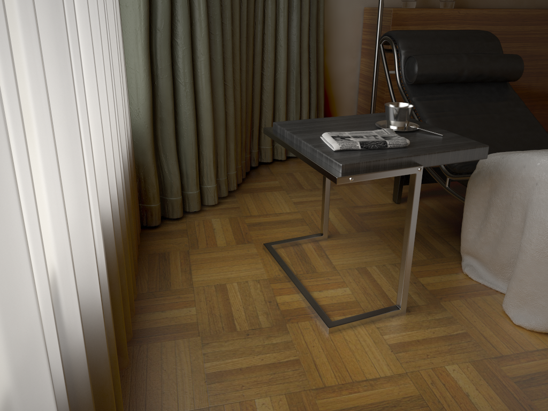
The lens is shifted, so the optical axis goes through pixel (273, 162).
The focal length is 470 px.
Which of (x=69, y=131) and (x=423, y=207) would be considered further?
(x=423, y=207)

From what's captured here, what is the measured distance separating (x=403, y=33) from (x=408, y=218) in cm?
123

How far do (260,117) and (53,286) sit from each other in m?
2.17

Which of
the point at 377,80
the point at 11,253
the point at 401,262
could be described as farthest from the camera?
the point at 377,80

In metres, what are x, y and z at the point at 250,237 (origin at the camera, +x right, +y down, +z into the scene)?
(-0.10, 0.31, 1.96)

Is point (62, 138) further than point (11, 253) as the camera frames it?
Yes

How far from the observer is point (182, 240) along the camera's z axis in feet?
6.35

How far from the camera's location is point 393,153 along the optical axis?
1.35 m

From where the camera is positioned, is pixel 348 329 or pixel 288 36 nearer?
pixel 348 329

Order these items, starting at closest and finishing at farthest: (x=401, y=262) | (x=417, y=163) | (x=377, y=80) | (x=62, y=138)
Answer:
(x=62, y=138) → (x=417, y=163) → (x=401, y=262) → (x=377, y=80)

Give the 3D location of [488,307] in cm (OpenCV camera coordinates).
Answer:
(69, 47, 153)

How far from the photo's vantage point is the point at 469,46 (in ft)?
7.59

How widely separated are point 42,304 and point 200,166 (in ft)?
5.35

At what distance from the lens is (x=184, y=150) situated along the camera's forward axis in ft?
6.76

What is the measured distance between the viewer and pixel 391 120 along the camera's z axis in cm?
160

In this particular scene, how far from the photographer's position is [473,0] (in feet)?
11.0

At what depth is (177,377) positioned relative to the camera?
1.23 m

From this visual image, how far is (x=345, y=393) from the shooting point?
1186 mm

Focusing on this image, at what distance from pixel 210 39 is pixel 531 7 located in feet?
8.68

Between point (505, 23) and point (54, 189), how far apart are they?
3.09 meters

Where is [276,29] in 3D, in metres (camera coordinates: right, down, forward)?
(0.02, -0.74, 2.63)

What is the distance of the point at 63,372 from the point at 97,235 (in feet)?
0.92

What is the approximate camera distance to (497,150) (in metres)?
1.99
